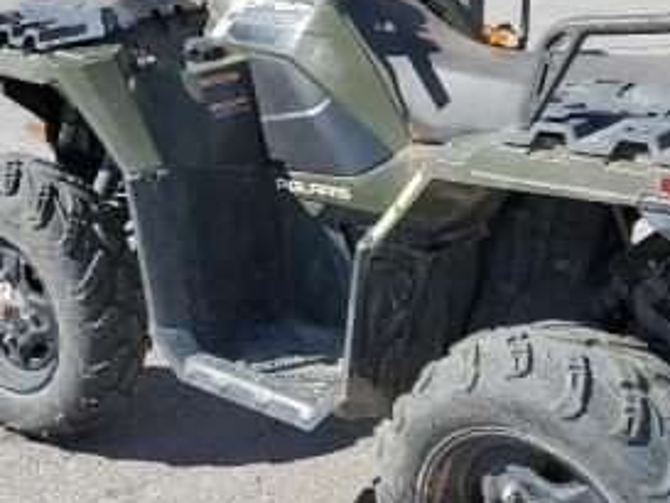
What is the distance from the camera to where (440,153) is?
266 cm

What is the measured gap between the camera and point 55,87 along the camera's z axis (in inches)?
136

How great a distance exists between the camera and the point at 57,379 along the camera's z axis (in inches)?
144

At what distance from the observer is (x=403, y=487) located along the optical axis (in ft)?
9.10

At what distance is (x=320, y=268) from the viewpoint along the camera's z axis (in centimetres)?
358

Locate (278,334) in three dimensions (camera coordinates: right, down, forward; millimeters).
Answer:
(-163, 241, 3648)

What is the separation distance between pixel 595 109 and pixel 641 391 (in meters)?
0.61

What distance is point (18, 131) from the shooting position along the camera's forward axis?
7228mm

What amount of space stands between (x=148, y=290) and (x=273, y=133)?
551mm

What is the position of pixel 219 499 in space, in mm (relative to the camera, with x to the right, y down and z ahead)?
(-329, 708, 3610)

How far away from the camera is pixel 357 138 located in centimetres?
324

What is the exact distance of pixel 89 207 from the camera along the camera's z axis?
11.7 feet

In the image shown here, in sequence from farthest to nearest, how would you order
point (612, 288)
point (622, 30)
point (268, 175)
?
point (268, 175) → point (612, 288) → point (622, 30)

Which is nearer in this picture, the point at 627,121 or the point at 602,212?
the point at 627,121

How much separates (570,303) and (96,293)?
1.30 m

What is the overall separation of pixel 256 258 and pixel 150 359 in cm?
100

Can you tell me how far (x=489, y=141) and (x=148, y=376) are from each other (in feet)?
6.84

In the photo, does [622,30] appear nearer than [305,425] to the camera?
Yes

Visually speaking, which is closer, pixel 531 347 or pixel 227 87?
pixel 531 347

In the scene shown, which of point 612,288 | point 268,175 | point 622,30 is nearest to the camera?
point 622,30

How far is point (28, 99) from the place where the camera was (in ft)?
12.8

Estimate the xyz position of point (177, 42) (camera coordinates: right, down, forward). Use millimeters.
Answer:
(-444, -590, 3567)

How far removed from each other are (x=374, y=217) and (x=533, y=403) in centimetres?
94
